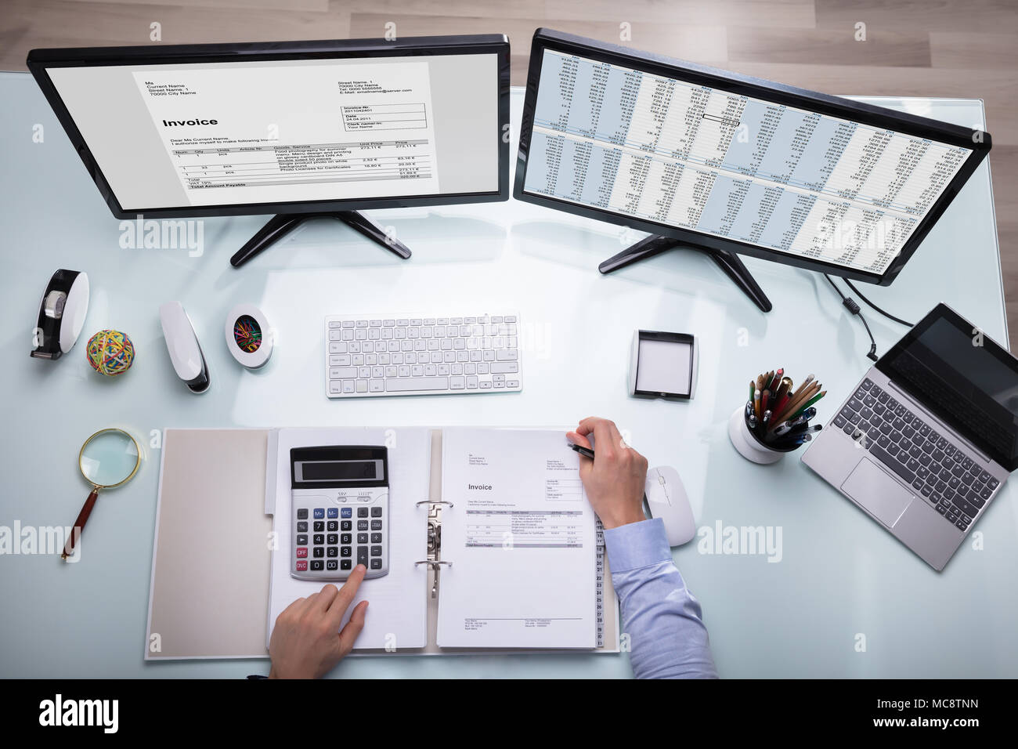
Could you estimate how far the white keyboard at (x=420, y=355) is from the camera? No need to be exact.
About 105cm from the camera.
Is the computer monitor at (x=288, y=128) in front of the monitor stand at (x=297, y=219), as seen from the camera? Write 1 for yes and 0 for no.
1
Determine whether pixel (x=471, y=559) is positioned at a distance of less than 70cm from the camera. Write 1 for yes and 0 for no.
0
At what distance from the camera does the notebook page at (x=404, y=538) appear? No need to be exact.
The depth is 98cm.
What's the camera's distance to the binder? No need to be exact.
99cm or so.
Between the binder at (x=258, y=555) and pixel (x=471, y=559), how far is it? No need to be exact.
That's roughly 28cm.
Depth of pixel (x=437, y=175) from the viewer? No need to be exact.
Around 103cm.
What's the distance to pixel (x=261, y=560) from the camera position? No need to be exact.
98cm.
